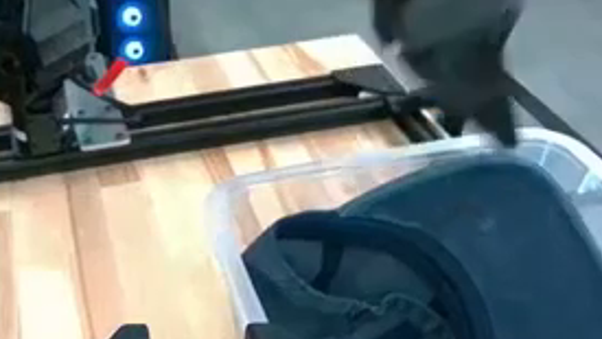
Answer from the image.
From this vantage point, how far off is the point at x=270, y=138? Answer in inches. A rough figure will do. approx. 30 in
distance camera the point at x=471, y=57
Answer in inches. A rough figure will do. approx. 16 in
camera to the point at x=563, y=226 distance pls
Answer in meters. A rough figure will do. approx. 0.47 m
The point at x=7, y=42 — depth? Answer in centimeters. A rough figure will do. approx. 61 cm
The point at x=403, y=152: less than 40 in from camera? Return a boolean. true
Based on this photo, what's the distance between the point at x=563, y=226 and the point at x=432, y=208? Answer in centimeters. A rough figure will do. approx. 8 cm
